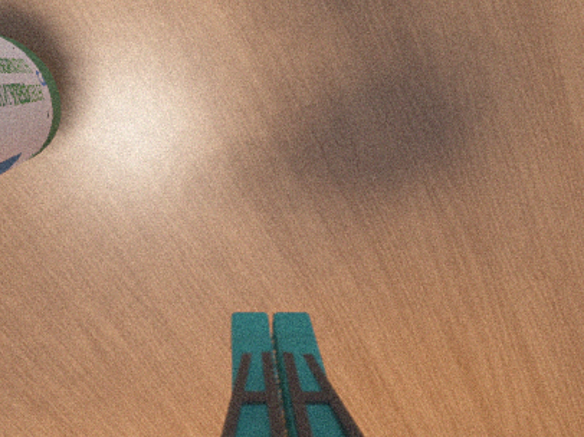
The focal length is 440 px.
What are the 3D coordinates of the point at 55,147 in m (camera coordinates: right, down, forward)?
(-0.124, -0.037, 0.215)

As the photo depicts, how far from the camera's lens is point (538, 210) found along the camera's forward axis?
0.285m

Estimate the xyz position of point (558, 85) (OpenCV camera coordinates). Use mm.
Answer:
(139, -70, 262)

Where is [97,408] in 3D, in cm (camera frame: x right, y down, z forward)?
(-12.9, 12.5, 26.9)

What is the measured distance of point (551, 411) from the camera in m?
0.343

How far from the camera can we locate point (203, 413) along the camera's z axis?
286mm

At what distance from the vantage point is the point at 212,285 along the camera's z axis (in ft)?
0.846

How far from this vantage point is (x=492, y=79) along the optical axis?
253mm

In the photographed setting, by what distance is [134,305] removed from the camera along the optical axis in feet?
0.826

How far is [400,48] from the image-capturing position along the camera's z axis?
23.8 cm

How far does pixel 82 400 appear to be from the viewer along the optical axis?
0.869 feet

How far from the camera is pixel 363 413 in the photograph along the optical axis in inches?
12.27

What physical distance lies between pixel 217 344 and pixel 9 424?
0.487 ft
